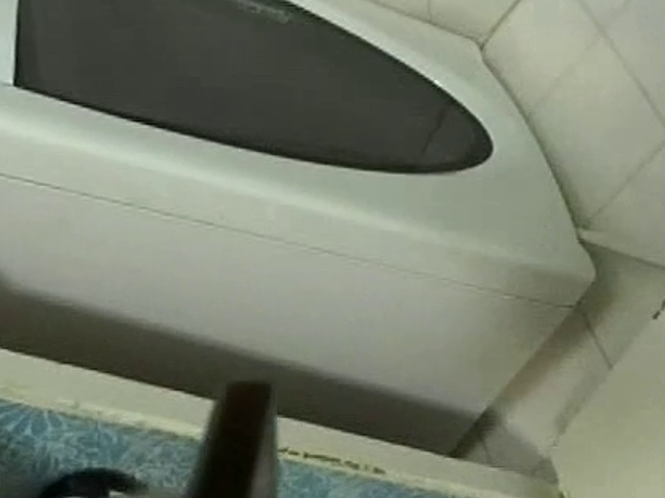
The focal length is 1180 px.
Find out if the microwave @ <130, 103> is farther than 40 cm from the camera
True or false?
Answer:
true
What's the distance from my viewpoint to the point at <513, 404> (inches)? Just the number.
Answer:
28.7
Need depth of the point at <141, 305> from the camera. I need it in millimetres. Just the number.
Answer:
584
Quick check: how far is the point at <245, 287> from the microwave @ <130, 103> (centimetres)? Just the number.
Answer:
10.8
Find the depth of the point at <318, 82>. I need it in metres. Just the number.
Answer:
0.676
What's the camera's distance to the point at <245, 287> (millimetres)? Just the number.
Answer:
593
